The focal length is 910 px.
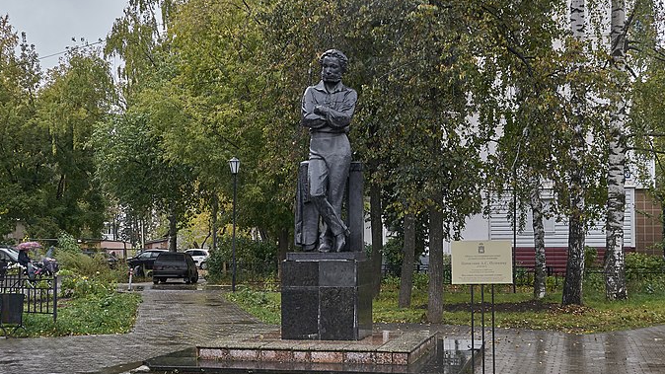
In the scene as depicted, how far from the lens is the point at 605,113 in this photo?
1917cm

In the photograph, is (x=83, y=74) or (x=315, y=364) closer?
(x=315, y=364)

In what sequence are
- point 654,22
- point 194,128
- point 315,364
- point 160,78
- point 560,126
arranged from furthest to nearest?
point 160,78 > point 194,128 > point 654,22 > point 560,126 > point 315,364

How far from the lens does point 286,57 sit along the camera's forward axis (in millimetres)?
19432

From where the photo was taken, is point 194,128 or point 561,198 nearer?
point 561,198

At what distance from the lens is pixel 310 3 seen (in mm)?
18796

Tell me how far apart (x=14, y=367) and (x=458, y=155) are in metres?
8.88

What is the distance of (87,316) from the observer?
18.1m

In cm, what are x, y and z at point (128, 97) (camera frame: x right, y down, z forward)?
(-1018, -449, 4578)

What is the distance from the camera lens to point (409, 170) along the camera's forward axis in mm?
17275

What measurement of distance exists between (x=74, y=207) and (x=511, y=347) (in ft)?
117

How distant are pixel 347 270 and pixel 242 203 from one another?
72.3 feet

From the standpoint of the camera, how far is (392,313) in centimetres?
1997

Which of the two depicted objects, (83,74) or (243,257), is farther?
(83,74)

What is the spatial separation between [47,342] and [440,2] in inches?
359

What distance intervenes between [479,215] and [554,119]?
23.3 meters

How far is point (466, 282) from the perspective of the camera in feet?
34.3

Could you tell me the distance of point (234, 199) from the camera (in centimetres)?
3107

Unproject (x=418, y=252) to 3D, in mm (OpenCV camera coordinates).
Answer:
(3004, 2266, 31744)

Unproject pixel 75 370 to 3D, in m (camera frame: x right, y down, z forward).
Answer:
(-3.29, 2.35, 11.77)

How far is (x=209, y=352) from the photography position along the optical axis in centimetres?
1171

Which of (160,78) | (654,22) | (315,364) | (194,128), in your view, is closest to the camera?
(315,364)

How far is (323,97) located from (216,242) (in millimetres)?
30697
